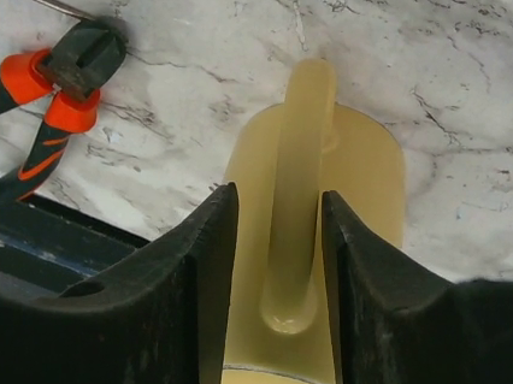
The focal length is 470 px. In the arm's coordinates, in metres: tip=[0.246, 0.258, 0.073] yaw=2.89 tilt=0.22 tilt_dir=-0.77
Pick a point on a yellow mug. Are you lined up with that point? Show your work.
Yellow mug: pixel (305, 147)
Spot straight below the gripper: (277, 197)
Error right in the picture: about 0.008 m
Error up in the picture: about 0.013 m
Picture right, in the arm's axes = (cos(yaw), sin(yaw)) = (cos(2.89), sin(2.89)) = (-0.969, 0.249)
Picture up, in the arm's axes = (-sin(yaw), cos(yaw)) = (-0.249, -0.969)
Move = error right * picture right + error up * picture up = 0.008 * (-0.969, 0.249) + 0.013 * (-0.249, -0.969) = (-0.011, -0.011) m
Goal = tip + move = (0.246, 0.258) + (-0.011, -0.011) = (0.235, 0.247) m
Distance to move = sqrt((-0.011)^2 + (-0.011)^2) = 0.016 m
Lined up (within 0.02 m)? 0.016 < 0.02, so yes
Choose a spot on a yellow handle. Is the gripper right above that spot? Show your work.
Yellow handle: pixel (288, 303)
Spot straight below the gripper: (277, 197)
Error right in the picture: about 0.010 m
Error up in the picture: about -0.013 m
Picture right, in the arm's axes = (cos(yaw), sin(yaw)) = (cos(2.89), sin(2.89)) = (-0.969, 0.249)
Picture up, in the arm's axes = (-sin(yaw), cos(yaw)) = (-0.249, -0.969)
Move = error right * picture right + error up * picture up = 0.010 * (-0.969, 0.249) + (-0.013) * (-0.249, -0.969) = (-0.006, 0.015) m
Goal = tip + move = (0.246, 0.258) + (-0.006, 0.015) = (0.240, 0.273) m
Distance to move = sqrt((-0.006)^2 + 0.015^2) = 0.016 m
Lined up (within 0.02 m)? 0.016 < 0.02, so yes
